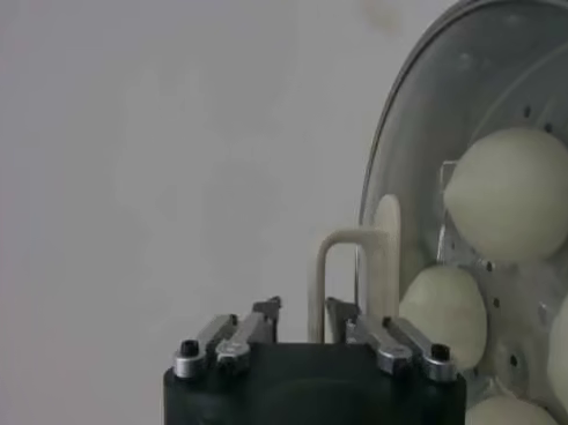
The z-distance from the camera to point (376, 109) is 51 centimeters.
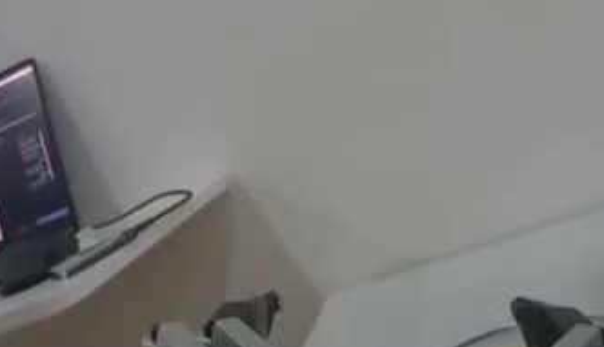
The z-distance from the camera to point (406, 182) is 74 centimeters.
